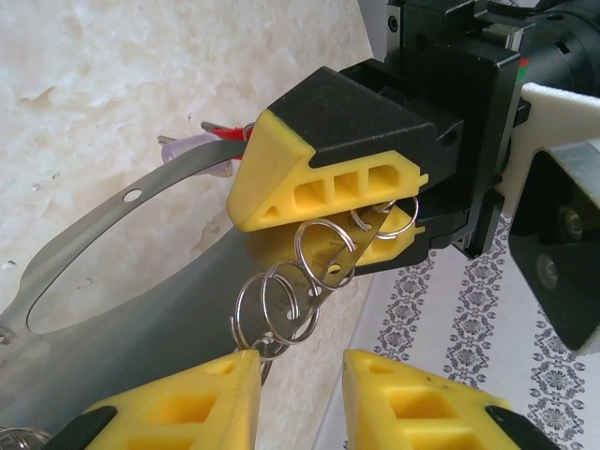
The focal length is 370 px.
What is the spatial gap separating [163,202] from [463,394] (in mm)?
323

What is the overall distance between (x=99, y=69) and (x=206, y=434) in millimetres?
311

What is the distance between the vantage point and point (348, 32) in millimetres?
615

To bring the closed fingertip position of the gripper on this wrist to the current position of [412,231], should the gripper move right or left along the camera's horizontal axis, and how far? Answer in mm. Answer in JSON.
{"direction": "right", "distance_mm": 40}

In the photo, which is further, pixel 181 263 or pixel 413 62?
pixel 181 263

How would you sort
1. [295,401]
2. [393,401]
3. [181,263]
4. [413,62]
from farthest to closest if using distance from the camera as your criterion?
[295,401]
[181,263]
[413,62]
[393,401]

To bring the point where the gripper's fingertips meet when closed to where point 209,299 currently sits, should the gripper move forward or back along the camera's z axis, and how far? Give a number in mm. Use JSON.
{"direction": "forward", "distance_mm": 20}

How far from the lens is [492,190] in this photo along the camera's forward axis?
0.147m

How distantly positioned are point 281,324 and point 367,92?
7.9 centimetres

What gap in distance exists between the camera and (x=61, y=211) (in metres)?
0.271

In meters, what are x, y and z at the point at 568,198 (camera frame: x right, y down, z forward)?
(0.065, -0.007, 0.089)

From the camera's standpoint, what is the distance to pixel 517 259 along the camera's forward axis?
0.116 m

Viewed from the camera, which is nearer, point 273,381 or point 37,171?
point 37,171

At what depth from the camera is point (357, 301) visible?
73.4cm

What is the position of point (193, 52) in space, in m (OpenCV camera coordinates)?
(-0.104, -0.173, 0.357)

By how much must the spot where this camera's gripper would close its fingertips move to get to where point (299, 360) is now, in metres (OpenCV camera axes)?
(-0.002, 0.168, 0.476)

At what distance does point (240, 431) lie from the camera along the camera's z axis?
0.070 metres

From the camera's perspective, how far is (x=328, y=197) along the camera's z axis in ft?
0.384

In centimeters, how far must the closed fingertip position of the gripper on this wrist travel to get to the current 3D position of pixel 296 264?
3.4

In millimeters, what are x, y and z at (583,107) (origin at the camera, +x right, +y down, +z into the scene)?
(81, -35, 104)

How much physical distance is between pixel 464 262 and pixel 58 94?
749 millimetres

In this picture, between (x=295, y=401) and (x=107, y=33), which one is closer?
(x=107, y=33)

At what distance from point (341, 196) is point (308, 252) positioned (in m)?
0.022

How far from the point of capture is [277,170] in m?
0.113

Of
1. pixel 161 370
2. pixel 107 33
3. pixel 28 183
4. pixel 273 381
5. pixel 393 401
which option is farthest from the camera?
pixel 273 381

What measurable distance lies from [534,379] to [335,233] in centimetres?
65.0

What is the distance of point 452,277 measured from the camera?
0.766 metres
